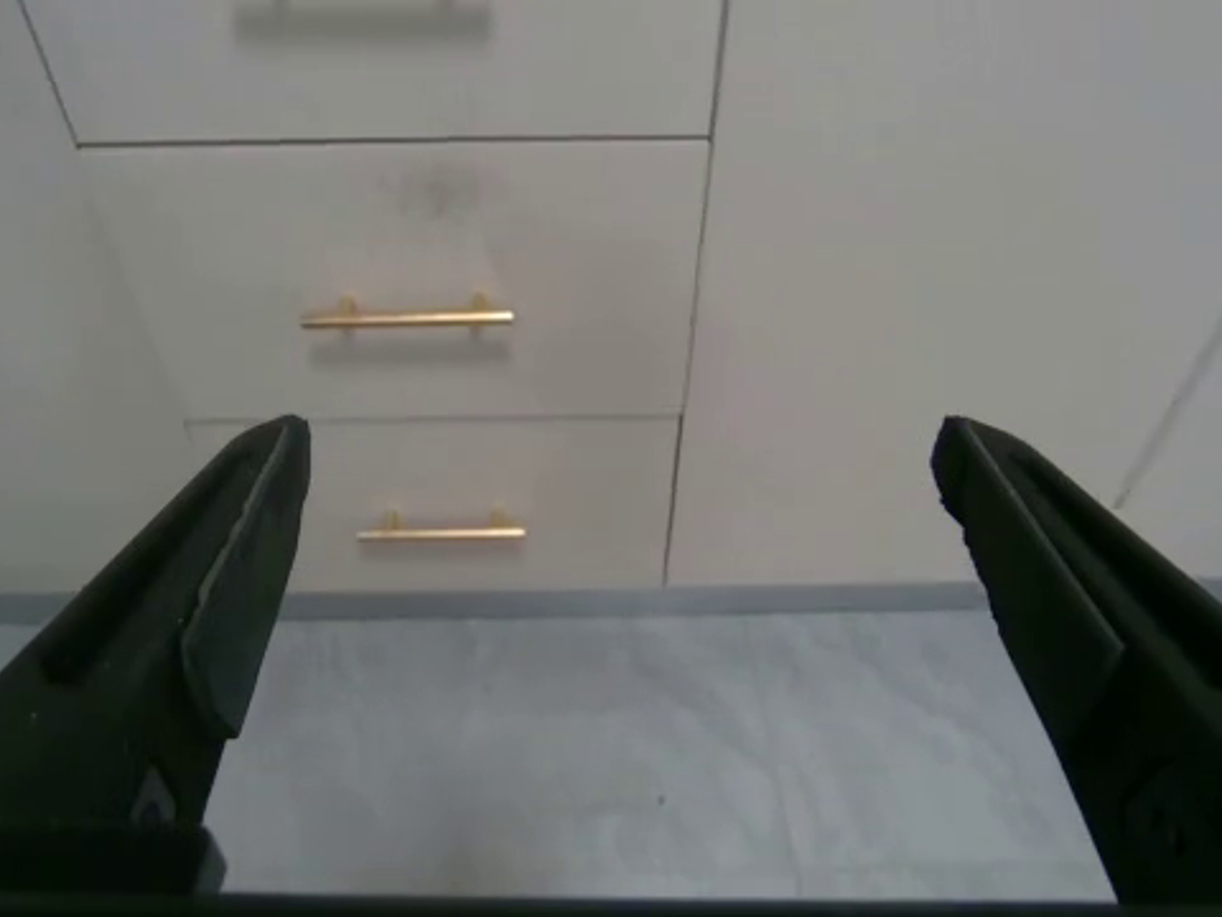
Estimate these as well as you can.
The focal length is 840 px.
Give me a length estimate for the drawer located at [260, 230]. Approximately 380 mm.
How far does the camera sit from the drawer located at [260, 230]? 538 mm from the camera.
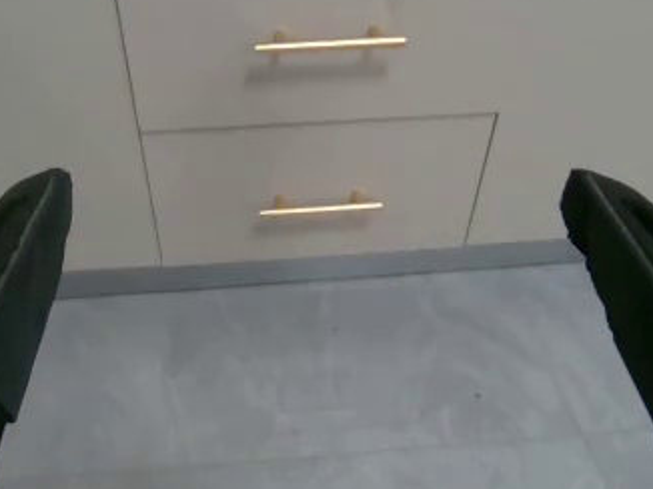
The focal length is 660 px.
How far does the camera sit from the gold handle located at [359, 203]? 780 mm from the camera.
